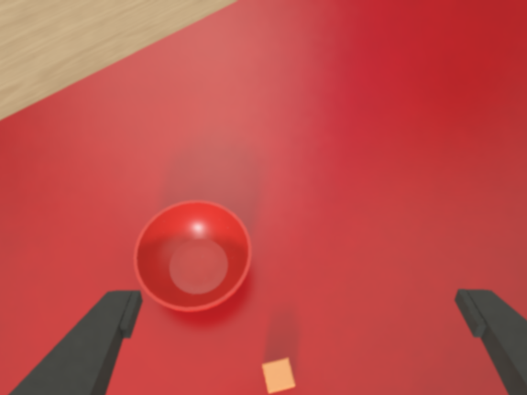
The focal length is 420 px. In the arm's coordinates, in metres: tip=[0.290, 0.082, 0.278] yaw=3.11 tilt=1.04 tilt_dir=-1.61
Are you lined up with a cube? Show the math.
Cube: at (278, 375)
Going straight down, the gripper lands at: (274, 377)
Offset right in the picture ≈ 0.003 m
Offset up in the picture ≈ 0.002 m
Picture right, in the arm's axes = (cos(yaw), sin(yaw)) = (cos(3.11), sin(3.11)) = (-1.000, 0.032)
Picture up, in the arm's axes = (-sin(yaw), cos(yaw)) = (-0.032, -1.000)
Move = offset right × picture right + offset up × picture up = 0.003 × (-1.000, 0.032) + 0.002 × (-0.032, -1.000) = (-0.003, -0.002) m
New position = tip + move = (0.290, 0.082) + (-0.003, -0.002) = (0.287, 0.080) m
Distance to move = √((-0.003)² + (-0.002)²) = 0.004 m
Lined up (within 0.02 m)? 0.004 < 0.02, so yes
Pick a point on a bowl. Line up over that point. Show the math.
Bowl: at (192, 256)
Going straight down, the gripper lands at: (274, 377)
Offset right in the picture ≈ -0.085 m
Offset up in the picture ≈ 0.124 m
Picture right, in the arm's axes = (cos(yaw), sin(yaw)) = (cos(3.11), sin(3.11)) = (-1.000, 0.032)
Picture up, in the arm's axes = (-sin(yaw), cos(yaw)) = (-0.032, -1.000)
Move = offset right × picture right + offset up × picture up = -0.085 × (-1.000, 0.032) + 0.124 × (-0.032, -1.000) = (0.081, -0.127) m
New position = tip + move = (0.290, 0.082) + (0.081, -0.127) = (0.371, -0.045) m
Distance to move = √(0.081² + (-0.127)²) = 0.151 m
Lined up before moving (within 0.02 m)? 0.151 ≥ 0.02, so no
